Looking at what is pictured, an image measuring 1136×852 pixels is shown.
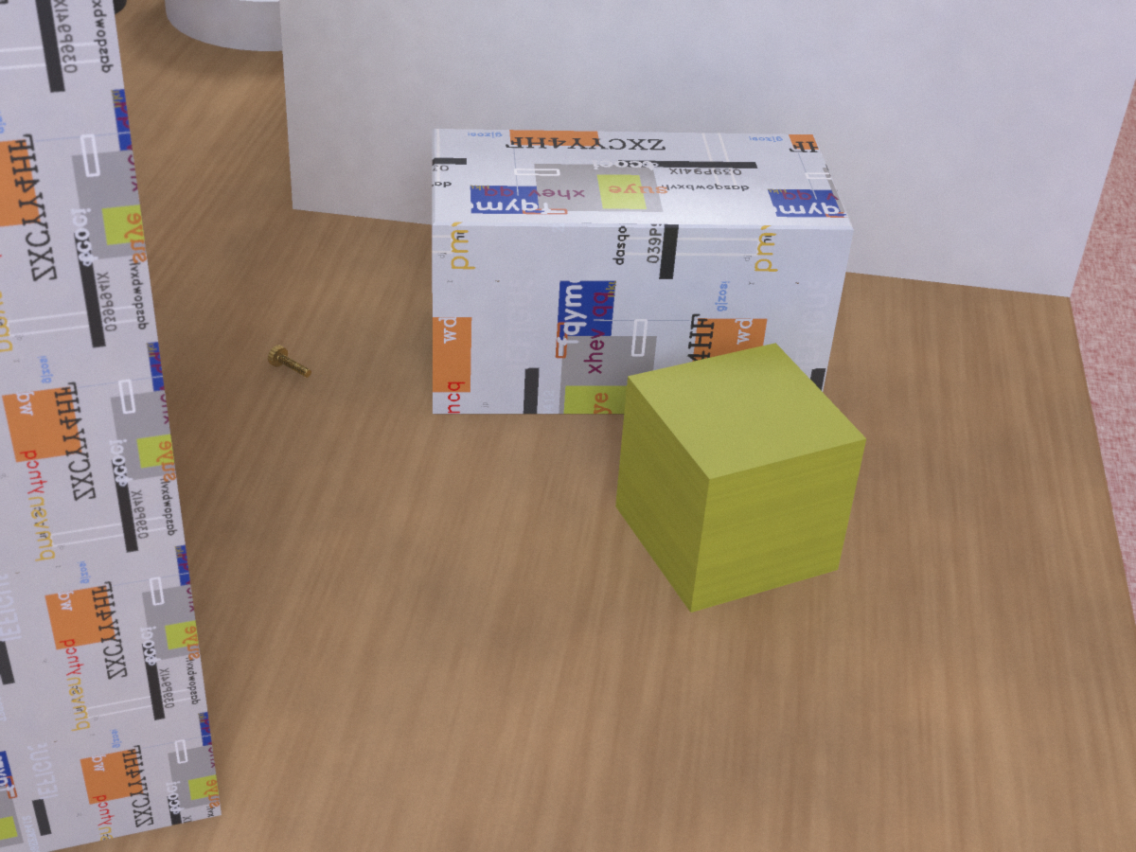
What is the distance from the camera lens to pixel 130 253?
27.4 cm

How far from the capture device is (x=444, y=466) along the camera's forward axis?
48.2 cm

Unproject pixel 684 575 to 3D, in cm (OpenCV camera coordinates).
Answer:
(3.3, 4.2, 43.4)

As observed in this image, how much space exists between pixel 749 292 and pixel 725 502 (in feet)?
0.303

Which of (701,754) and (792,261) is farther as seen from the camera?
(792,261)

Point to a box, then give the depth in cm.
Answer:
(624, 260), 47.1 cm

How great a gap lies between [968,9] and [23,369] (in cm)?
35.9

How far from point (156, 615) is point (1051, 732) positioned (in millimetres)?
234

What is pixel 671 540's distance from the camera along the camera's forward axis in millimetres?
437

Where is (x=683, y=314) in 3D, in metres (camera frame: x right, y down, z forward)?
(0.036, -0.035, 0.484)

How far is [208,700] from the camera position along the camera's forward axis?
1.316ft

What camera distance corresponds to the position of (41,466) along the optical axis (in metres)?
0.295

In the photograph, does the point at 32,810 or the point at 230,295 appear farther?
the point at 230,295

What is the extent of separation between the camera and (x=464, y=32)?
548 mm

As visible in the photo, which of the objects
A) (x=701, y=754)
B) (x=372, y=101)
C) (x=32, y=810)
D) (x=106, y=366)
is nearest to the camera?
(x=106, y=366)

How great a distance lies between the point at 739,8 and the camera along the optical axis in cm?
53.0

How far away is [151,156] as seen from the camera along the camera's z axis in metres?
0.629

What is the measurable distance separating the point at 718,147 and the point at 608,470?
4.50 inches
